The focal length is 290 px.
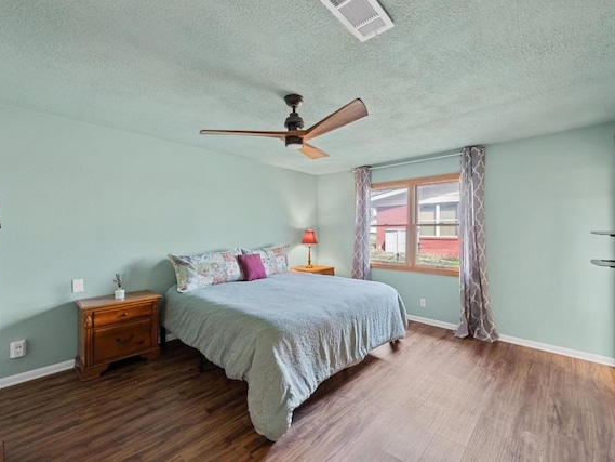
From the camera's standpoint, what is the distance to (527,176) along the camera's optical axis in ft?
10.6

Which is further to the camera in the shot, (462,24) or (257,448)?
(257,448)

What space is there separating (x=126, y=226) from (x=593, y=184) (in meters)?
4.81

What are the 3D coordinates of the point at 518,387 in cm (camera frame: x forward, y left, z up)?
(239, -176, -131)

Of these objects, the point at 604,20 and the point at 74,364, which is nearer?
the point at 604,20

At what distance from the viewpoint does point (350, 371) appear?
2.72m

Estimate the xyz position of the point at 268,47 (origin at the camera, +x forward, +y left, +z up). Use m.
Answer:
(1.69, 0.22, 1.07)

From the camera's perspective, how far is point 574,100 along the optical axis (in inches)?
90.5

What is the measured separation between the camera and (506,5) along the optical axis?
4.48 feet

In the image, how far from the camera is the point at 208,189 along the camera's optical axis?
3.82 metres

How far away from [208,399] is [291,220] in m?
3.09

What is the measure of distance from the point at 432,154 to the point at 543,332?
2460mm

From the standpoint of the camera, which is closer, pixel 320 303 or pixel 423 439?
pixel 423 439

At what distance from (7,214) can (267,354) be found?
2.52 meters

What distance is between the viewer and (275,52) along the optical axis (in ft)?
5.69

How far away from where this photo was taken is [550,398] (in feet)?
7.32

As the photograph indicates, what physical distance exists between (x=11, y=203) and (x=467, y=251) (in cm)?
463

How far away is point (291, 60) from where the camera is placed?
1.81 metres

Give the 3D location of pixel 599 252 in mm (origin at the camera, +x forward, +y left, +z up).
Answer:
(2818, -2891, -213)

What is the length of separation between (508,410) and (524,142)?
9.11ft

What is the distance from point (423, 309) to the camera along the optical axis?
4073 mm

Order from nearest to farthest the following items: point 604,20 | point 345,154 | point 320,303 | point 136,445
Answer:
point 604,20 < point 136,445 < point 320,303 < point 345,154

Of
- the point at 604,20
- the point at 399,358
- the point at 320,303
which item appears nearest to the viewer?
the point at 604,20
